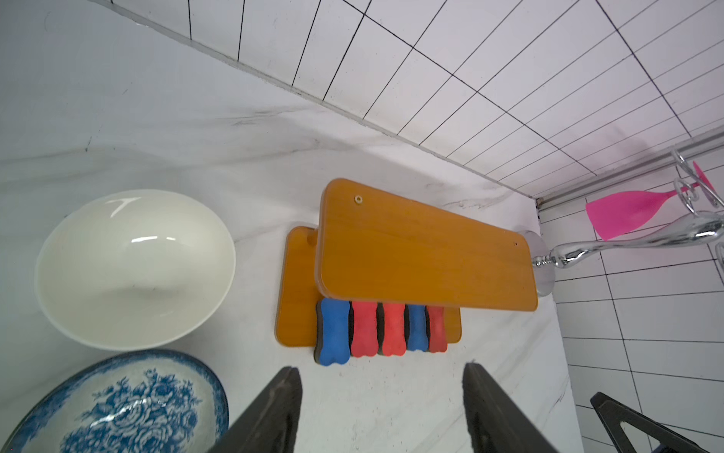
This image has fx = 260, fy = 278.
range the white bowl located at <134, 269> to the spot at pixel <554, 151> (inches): 28.3
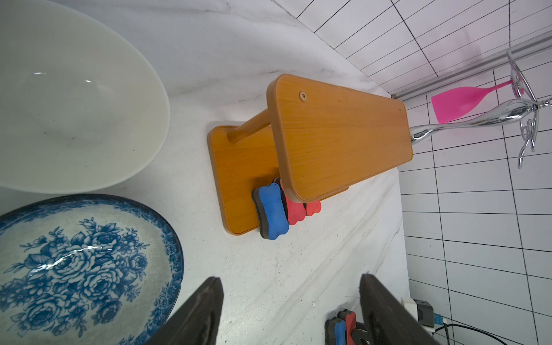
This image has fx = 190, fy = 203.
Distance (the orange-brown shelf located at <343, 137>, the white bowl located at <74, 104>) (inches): 9.6
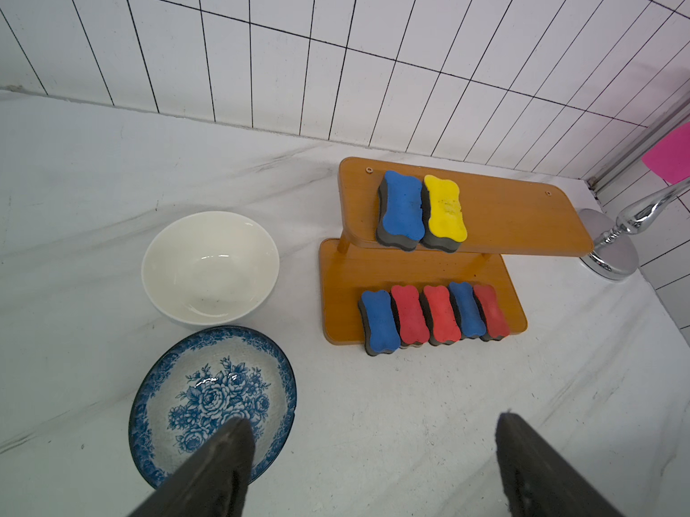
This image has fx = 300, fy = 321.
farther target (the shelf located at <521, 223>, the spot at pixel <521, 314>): spot at pixel <521, 314>
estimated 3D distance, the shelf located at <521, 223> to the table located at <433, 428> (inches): 9.1
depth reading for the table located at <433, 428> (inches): 12.9
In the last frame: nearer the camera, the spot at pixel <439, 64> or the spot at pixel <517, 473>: spot at pixel <517, 473>
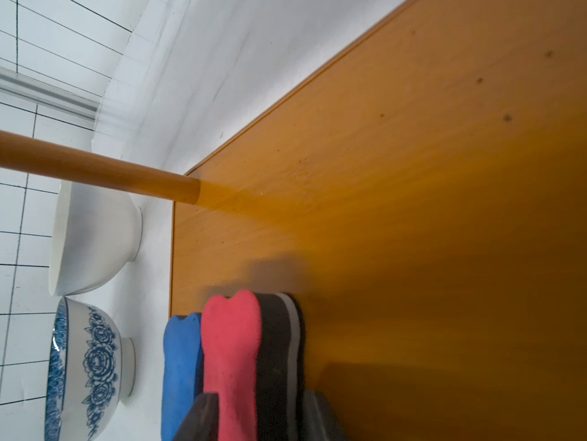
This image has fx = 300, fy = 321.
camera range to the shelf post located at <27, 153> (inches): 5.0
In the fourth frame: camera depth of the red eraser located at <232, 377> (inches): 3.4
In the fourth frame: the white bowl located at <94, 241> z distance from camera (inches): 9.2
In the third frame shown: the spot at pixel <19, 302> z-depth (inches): 11.9
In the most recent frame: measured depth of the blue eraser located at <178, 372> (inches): 4.9
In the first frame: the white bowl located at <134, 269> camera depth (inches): 9.9
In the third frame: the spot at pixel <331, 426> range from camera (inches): 12.1
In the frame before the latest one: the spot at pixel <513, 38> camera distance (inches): 17.3
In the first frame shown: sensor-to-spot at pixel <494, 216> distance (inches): 22.9
